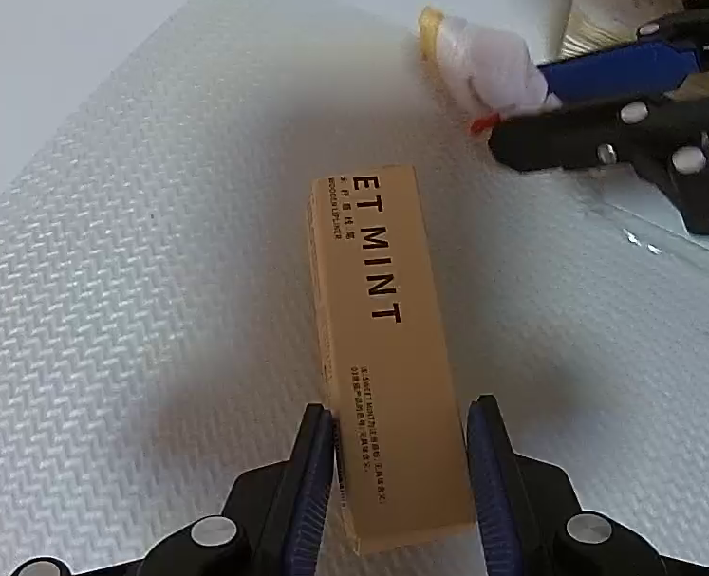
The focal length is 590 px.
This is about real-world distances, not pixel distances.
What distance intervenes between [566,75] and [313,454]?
0.148 metres

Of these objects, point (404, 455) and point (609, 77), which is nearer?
point (404, 455)

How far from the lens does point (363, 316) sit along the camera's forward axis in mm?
133

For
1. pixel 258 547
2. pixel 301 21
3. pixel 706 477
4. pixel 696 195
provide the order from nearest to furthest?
pixel 258 547
pixel 696 195
pixel 706 477
pixel 301 21

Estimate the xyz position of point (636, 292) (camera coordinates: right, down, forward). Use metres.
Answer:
(0.092, 0.002, 0.176)

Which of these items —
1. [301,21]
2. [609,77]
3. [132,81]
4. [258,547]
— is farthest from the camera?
[301,21]

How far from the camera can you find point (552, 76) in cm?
18.0

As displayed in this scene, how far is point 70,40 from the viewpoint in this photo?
0.685 ft

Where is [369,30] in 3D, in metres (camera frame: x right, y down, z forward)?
(0.005, -0.104, 0.221)

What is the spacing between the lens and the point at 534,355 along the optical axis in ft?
0.537

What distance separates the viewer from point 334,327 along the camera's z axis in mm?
131

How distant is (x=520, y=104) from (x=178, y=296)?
12.0 centimetres

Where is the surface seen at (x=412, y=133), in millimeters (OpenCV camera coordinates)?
(20, -54, 197)

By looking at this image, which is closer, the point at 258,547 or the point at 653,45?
the point at 258,547

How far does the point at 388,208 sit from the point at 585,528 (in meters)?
0.094

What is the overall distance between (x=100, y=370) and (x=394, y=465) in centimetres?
8.7

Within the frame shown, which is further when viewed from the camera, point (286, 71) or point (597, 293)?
point (286, 71)

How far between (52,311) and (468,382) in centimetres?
12.3

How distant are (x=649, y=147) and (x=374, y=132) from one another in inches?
3.90

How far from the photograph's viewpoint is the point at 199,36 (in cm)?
21.2

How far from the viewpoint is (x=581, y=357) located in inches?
6.48

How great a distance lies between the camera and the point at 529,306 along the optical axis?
0.171 meters

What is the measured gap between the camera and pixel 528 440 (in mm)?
152
